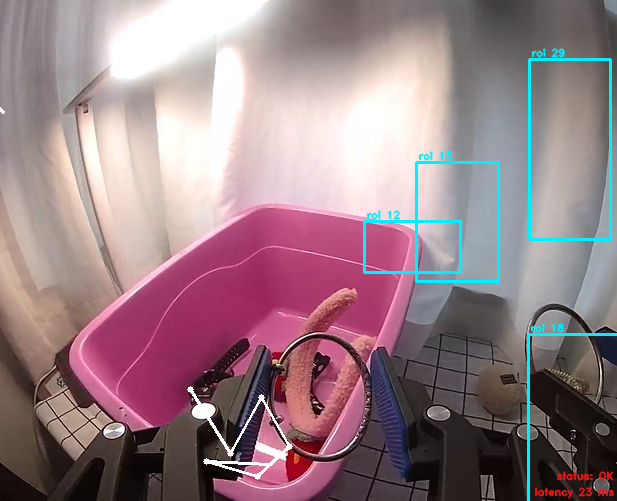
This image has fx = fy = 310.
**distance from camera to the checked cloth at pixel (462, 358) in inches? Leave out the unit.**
15.8

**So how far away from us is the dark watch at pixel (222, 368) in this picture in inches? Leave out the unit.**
15.2

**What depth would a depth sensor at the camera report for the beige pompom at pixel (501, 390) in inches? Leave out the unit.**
11.9

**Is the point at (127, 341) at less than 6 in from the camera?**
nope

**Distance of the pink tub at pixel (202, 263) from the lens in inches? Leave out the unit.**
13.9

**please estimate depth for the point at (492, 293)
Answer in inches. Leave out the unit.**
15.8

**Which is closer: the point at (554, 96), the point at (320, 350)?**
point at (554, 96)

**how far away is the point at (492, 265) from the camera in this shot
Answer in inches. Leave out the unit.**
15.3

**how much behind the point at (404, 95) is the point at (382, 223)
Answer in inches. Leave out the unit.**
3.6

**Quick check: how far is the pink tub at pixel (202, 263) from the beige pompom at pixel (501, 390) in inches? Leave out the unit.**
16.1

